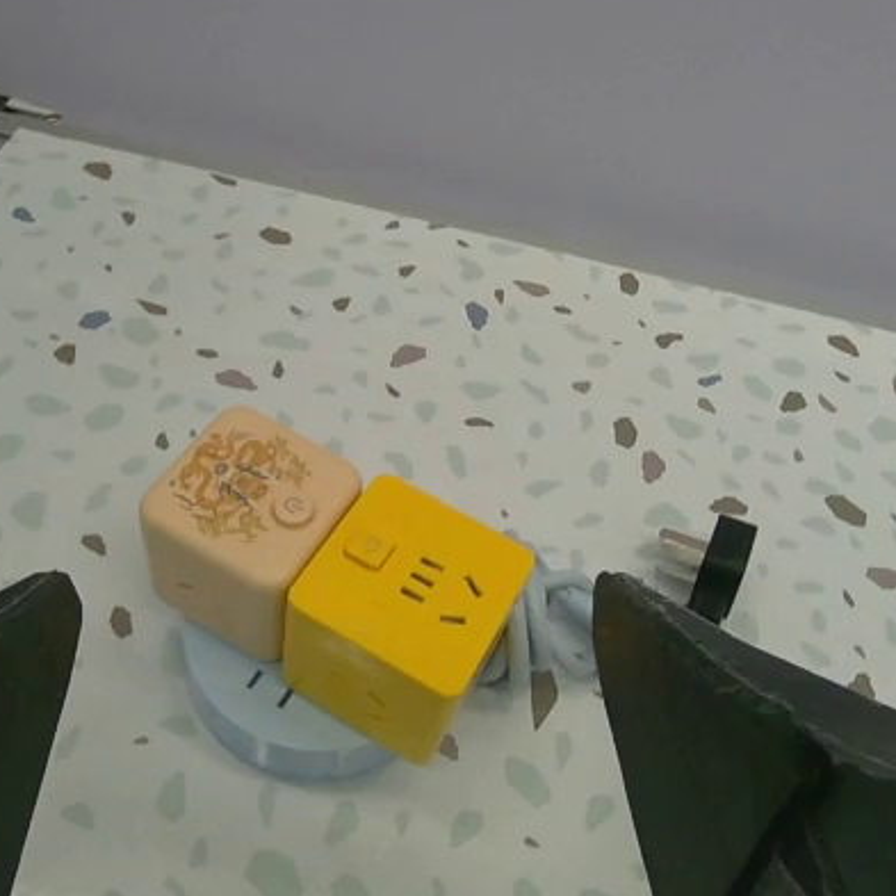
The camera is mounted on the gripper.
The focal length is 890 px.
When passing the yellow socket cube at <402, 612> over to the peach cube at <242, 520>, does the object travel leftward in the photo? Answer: Yes.
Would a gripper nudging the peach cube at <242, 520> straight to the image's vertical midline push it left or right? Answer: Right.
